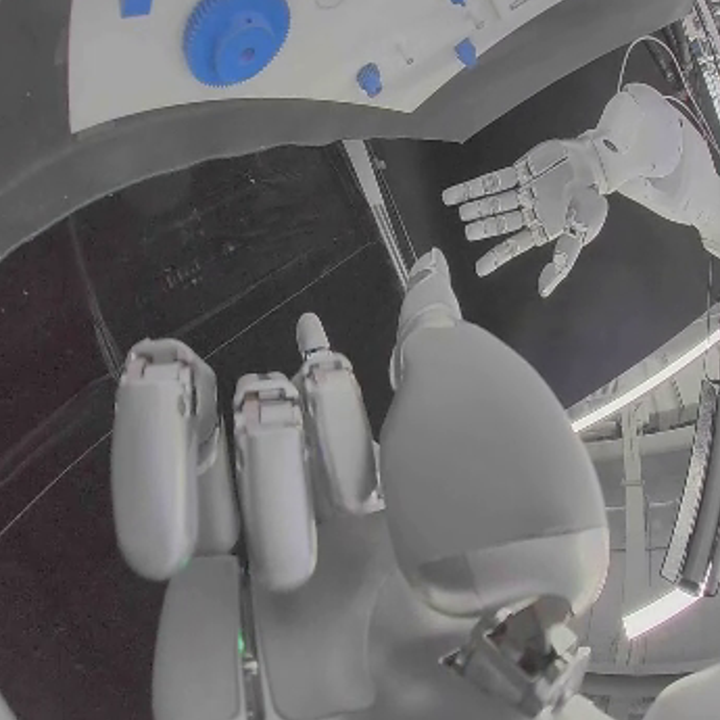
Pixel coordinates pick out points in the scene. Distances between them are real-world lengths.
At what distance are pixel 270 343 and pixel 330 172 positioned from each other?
473 millimetres

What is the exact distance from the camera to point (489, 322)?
104.7 centimetres

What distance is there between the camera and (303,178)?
771 mm

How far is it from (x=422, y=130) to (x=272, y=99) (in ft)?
1.228

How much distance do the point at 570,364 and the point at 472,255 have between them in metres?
0.592

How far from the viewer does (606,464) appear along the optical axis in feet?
7.611

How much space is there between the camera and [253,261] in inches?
27.67

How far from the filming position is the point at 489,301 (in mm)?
1021

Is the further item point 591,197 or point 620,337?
point 620,337

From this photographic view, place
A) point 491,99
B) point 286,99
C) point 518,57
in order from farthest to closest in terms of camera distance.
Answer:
point 491,99, point 518,57, point 286,99

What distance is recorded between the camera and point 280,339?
0.751 metres

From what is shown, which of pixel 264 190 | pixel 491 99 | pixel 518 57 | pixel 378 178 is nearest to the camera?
pixel 518 57

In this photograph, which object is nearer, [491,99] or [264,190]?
[491,99]

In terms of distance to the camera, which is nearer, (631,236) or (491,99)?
(491,99)

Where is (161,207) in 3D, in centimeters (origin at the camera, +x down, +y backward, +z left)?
(-27.7, -54.4, 47.5)

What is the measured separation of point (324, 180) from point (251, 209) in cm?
25.4

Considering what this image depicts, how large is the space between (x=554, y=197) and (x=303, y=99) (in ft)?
0.910

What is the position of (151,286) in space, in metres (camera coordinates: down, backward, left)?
(-0.126, -0.546, 0.480)

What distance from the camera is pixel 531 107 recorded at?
2.175 feet

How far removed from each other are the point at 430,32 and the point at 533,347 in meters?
1.088

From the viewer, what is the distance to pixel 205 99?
14.8 centimetres

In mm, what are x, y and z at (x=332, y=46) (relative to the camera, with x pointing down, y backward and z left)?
(-191, -166, 27)

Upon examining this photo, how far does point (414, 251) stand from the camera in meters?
1.016
